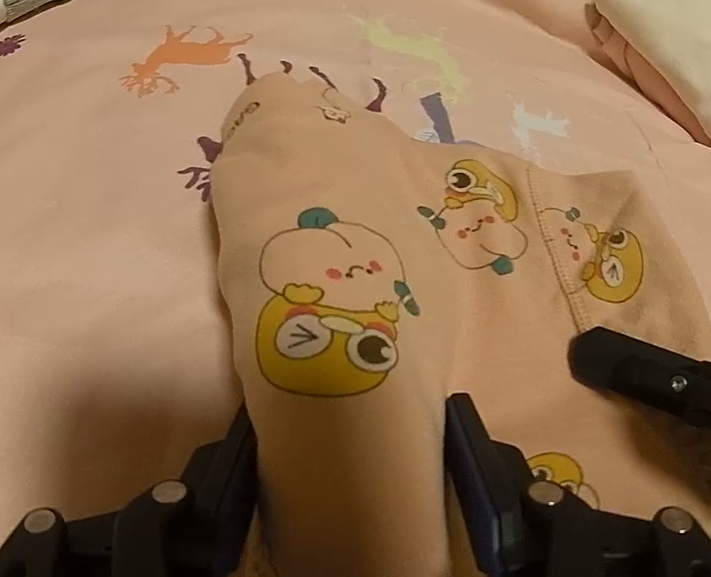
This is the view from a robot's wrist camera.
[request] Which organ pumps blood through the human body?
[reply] The heart
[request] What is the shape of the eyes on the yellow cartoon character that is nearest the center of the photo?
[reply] The eyes are round.
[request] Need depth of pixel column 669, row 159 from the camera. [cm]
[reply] About 31.7 centimetres.
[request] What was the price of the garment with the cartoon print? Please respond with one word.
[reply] Unknown
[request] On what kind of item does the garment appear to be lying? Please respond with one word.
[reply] Bedding
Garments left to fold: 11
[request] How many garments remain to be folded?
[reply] There are 11 garments left to fold.
